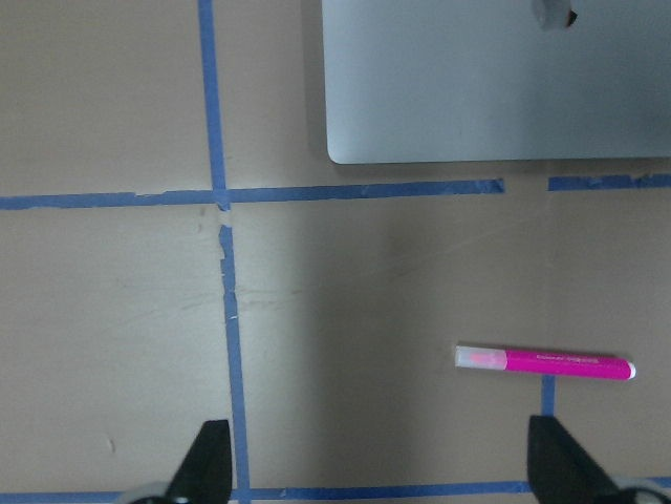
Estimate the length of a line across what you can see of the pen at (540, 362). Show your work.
True size ≈ 13.5 cm
Edge pixels: (455, 356), (634, 369)
Size in the image = √((634 - 455)² + (369 - 356)²) = 179 px
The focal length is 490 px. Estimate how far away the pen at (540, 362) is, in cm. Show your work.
Depth = focal length × true size / size in the image = 490 × 13.5 / 179 = 37.0 cm
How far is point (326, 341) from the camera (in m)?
0.37
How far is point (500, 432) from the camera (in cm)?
38.1
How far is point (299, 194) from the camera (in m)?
0.35
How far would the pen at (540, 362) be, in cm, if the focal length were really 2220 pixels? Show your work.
Depth = focal length × true size / size in the image = 2220 × 13.5 / 179 = 167.4 cm
